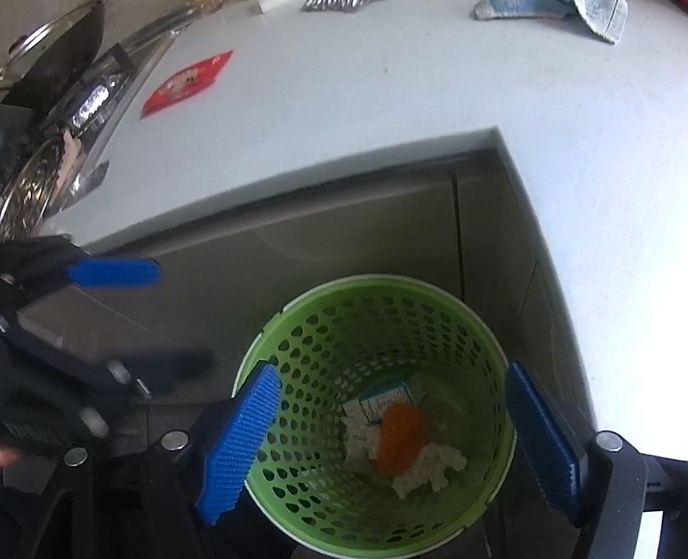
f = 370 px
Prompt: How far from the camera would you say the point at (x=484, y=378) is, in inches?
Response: About 13.5 in from the camera.

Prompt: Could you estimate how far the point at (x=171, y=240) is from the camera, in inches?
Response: The depth is 12.4 in.

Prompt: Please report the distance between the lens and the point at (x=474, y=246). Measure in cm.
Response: Depth: 33.8 cm.

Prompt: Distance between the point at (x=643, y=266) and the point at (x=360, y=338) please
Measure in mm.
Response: Estimated: 344 mm.

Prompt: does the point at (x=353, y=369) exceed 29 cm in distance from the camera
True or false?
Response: true

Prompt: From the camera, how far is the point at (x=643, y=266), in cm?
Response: Its depth is about 14.0 cm.

